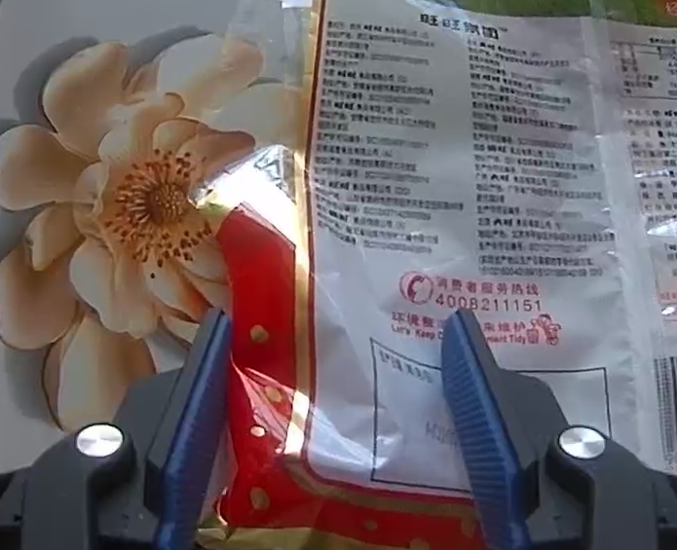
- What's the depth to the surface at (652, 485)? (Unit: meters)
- 0.070 meters.
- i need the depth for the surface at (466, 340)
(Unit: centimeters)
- It's about 11.4 centimeters away.
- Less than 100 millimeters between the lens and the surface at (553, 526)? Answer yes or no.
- yes
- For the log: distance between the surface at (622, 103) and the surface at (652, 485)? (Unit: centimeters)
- Somewhere around 12.5 centimeters.
